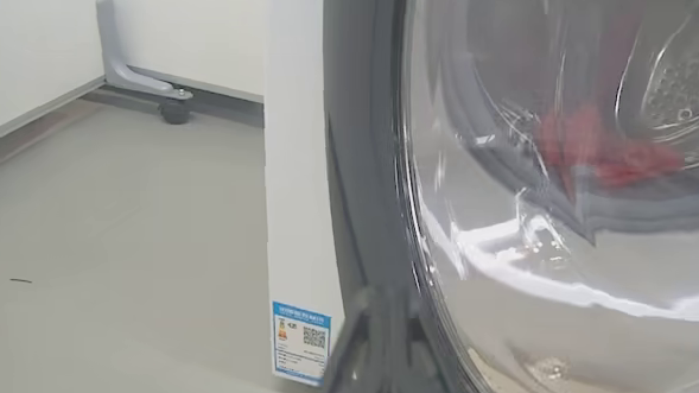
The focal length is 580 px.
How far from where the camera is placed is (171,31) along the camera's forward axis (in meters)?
1.10

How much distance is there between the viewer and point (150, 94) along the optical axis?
1.17 meters

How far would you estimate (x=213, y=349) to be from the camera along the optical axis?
2.271 ft

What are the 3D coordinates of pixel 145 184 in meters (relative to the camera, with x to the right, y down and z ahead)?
(-0.337, -0.017, 0.982)

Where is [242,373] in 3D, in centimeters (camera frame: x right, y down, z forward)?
(-11.9, 20.4, 66.4)

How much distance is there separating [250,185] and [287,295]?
1.484ft

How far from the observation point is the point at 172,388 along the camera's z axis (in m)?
0.64

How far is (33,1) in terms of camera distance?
97.8cm

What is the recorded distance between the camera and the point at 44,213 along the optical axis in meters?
0.90

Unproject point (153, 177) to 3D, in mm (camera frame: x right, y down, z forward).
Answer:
(-330, -30, 1003)

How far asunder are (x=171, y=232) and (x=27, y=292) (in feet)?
0.67

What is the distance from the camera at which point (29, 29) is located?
3.230 feet

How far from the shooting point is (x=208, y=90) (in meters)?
1.16

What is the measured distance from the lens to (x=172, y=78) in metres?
1.16
